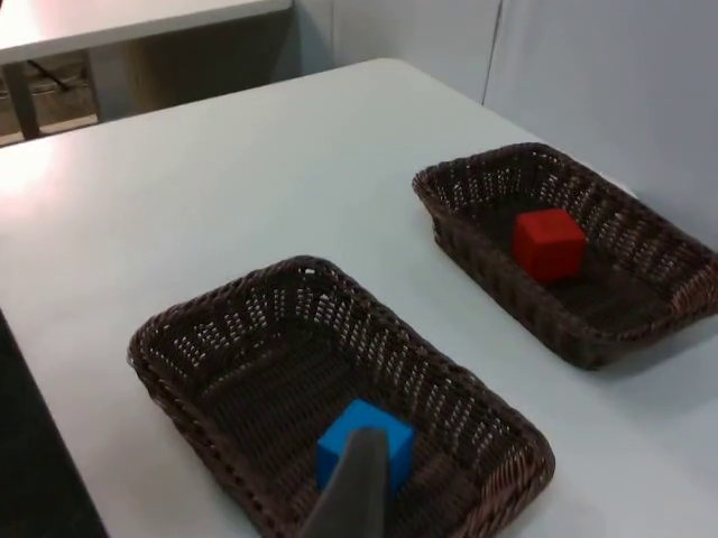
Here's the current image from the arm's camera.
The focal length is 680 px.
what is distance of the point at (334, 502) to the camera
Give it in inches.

Roughly 3.4 in.

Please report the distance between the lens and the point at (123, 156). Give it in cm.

Roughly 84.1 cm.

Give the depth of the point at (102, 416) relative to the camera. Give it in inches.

Roughly 21.2 in.

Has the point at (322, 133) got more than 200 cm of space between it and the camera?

No.

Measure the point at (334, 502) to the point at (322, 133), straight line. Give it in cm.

Roughly 86.1 cm.

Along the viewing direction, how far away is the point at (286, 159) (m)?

Roughly 0.857 m.

